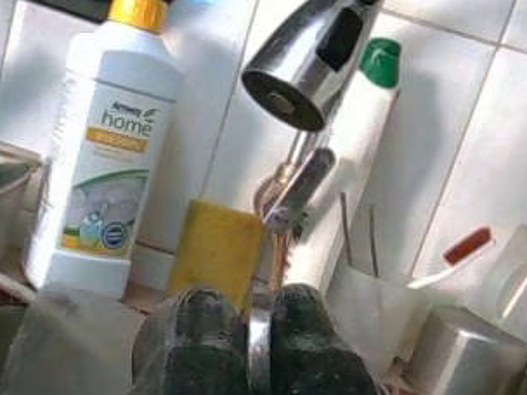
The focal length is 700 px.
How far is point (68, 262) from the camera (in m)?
0.513
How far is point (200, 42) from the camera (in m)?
0.564
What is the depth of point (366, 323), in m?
0.546
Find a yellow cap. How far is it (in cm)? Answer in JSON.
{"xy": [139, 11], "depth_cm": 49.1}
